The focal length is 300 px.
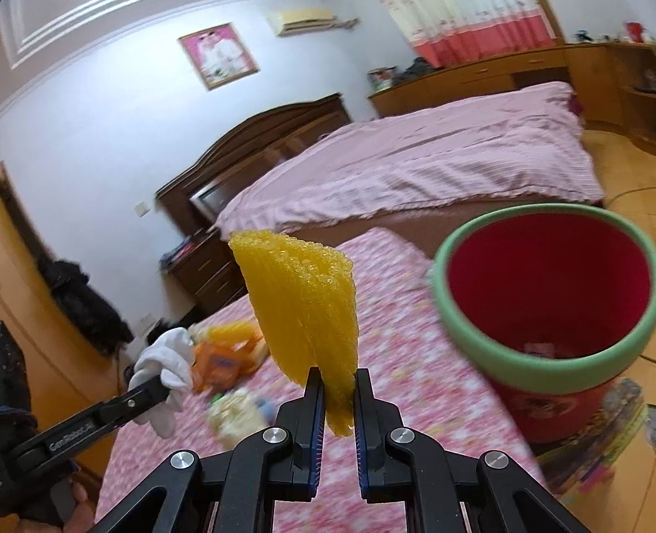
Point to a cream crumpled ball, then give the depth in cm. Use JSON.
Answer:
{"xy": [233, 410], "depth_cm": 25.0}

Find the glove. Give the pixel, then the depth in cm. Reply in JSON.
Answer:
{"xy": [168, 359], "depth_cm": 19.8}

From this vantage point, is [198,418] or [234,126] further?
[234,126]

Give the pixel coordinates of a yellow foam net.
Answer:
(306, 315)

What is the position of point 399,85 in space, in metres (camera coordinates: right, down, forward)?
(0.744, -2.010, 2.833)

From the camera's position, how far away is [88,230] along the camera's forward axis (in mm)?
1601

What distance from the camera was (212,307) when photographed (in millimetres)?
1879

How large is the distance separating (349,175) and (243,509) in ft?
4.449

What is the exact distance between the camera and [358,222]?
977 millimetres

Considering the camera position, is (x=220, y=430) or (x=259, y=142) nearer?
(x=220, y=430)

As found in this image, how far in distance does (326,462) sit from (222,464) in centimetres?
17.8

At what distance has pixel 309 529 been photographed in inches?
6.29

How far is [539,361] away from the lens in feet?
0.550

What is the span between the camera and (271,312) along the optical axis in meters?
0.119

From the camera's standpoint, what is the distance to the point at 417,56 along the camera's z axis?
8.925 feet

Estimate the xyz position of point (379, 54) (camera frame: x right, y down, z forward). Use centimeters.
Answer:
(58.3, -263.8, 302.8)

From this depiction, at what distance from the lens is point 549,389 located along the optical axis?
0.540 feet

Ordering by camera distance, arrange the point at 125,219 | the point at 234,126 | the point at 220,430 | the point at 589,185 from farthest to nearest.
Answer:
1. the point at 234,126
2. the point at 125,219
3. the point at 589,185
4. the point at 220,430

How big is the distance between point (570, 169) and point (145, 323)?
2406 mm

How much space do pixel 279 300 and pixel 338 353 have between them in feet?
0.097
